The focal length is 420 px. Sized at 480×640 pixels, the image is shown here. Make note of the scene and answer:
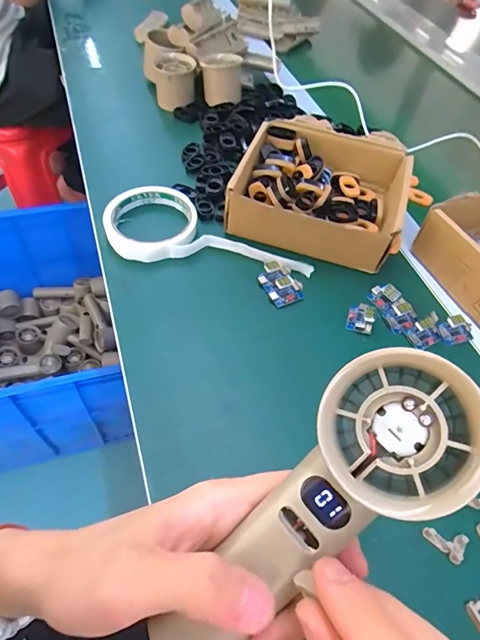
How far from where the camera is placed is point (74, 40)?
0.659m

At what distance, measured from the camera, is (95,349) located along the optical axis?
1015 mm

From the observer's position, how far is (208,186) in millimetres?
466

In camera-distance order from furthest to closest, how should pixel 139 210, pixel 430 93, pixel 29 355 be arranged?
1. pixel 430 93
2. pixel 29 355
3. pixel 139 210

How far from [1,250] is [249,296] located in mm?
798

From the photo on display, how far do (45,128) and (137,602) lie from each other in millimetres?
1045

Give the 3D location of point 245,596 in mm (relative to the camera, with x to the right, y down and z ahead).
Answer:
(2, 98, 149)

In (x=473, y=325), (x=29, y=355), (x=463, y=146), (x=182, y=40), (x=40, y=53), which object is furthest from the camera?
(x=29, y=355)

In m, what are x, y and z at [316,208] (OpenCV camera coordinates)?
(0.081, -0.119, 0.447)

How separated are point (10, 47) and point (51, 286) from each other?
52.4 centimetres

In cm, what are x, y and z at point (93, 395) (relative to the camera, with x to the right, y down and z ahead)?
(-27.6, 14.3, 79.1)

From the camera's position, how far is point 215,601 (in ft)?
0.462

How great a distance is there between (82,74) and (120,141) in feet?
0.461

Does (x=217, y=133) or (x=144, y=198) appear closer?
(x=144, y=198)

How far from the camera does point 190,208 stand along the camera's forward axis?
43.9 cm

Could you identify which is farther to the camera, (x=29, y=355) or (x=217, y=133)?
(x=29, y=355)

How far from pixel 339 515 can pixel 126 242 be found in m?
0.324

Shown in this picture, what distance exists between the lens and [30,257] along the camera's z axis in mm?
1023

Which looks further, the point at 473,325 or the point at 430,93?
the point at 430,93

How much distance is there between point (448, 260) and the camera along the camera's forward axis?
0.401 meters

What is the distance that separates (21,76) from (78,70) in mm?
366

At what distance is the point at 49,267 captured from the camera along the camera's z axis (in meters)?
1.062

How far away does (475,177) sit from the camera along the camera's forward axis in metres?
0.528
